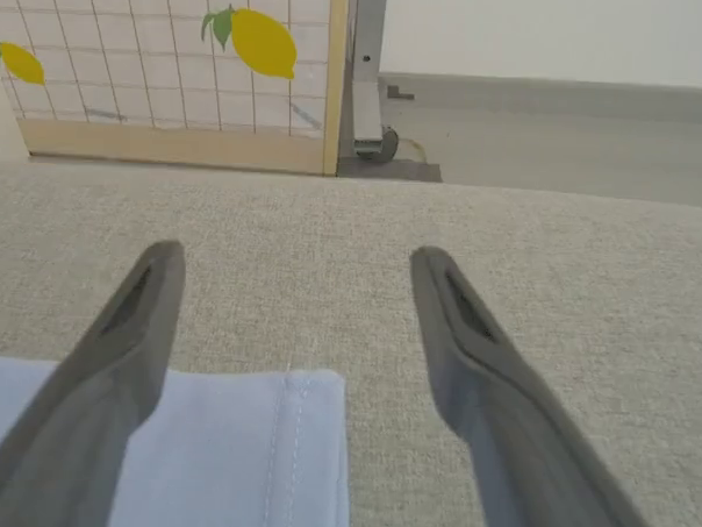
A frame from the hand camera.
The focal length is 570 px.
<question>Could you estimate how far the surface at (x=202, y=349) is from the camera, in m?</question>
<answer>0.180 meters</answer>
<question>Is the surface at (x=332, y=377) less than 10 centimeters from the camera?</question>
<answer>no</answer>
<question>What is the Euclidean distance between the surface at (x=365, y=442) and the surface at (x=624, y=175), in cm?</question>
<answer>75.0 centimeters</answer>
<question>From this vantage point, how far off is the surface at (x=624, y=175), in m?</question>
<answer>0.806 meters</answer>
